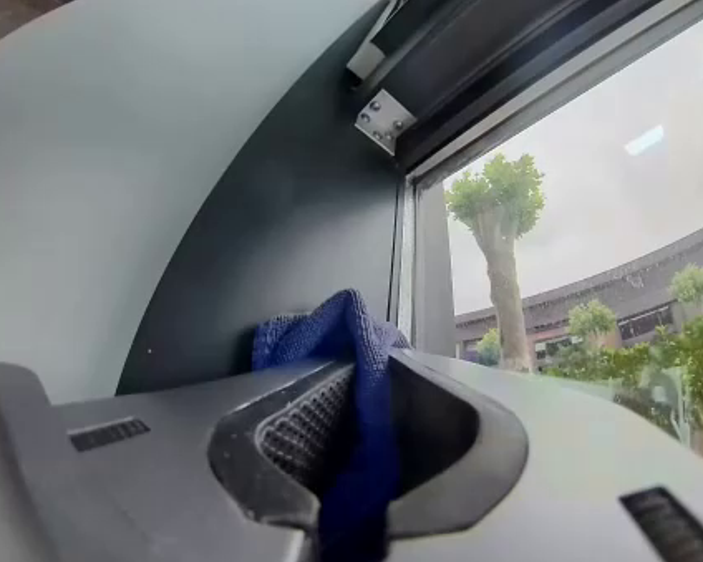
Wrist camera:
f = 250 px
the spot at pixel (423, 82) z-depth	14.0 centimetres.
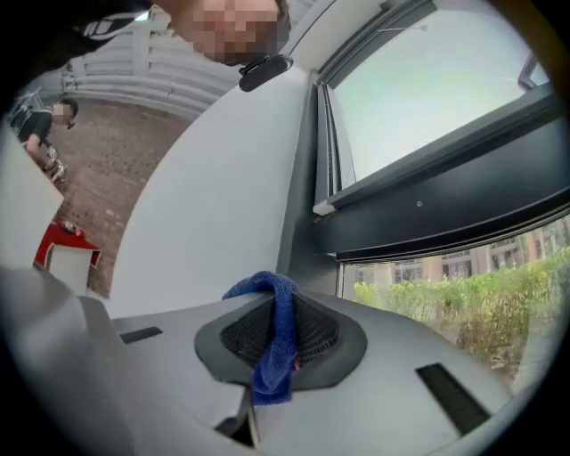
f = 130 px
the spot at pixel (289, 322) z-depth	9.4 centimetres.
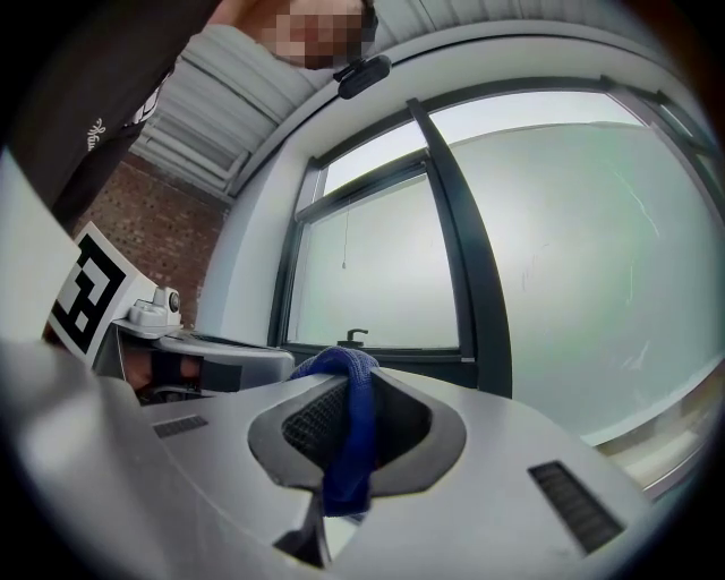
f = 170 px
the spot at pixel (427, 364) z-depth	42.1 centimetres.
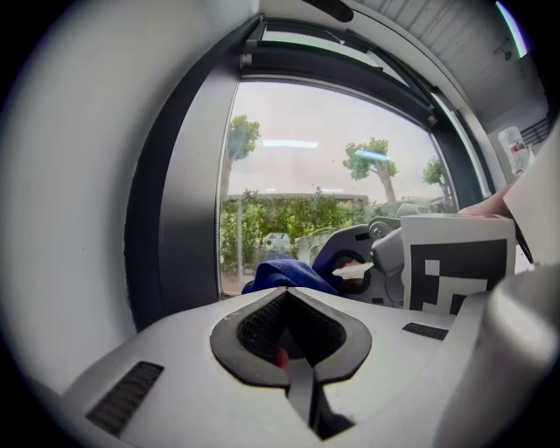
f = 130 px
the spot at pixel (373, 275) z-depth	10.0 centimetres.
